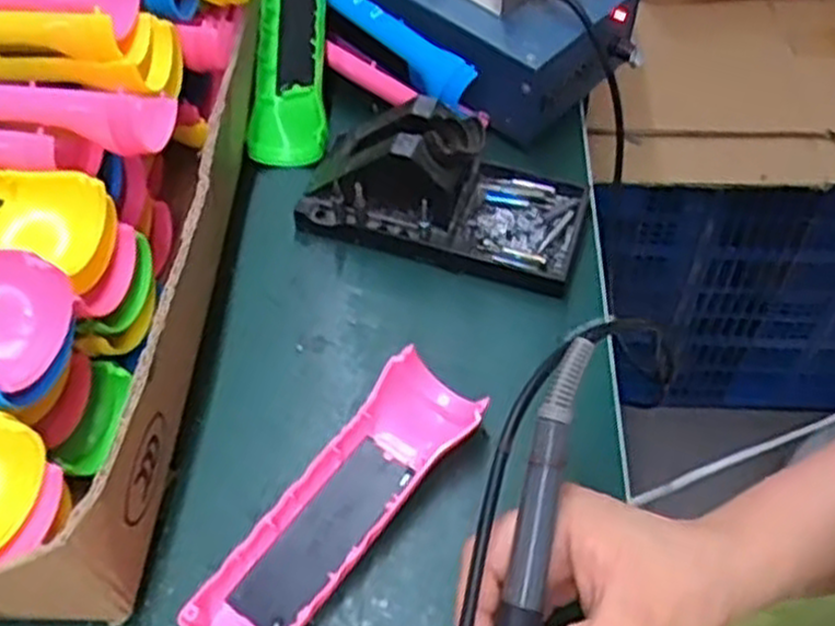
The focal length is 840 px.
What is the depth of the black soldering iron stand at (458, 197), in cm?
47.5
